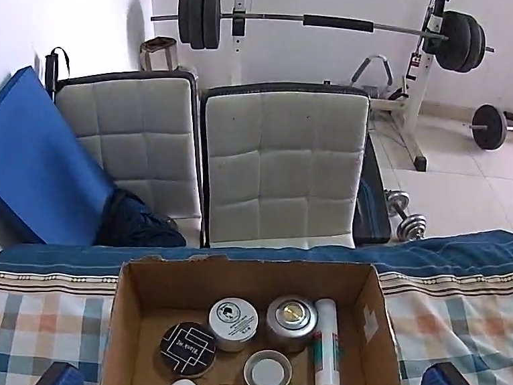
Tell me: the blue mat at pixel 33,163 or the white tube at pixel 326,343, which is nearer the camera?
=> the white tube
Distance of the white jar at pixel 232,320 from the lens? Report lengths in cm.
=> 55.0 cm
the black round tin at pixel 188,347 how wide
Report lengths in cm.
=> 7.5 cm
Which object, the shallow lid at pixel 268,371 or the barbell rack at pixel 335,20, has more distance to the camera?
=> the barbell rack
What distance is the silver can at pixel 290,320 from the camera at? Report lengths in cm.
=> 53.6 cm
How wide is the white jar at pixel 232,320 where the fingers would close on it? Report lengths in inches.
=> 2.7 in
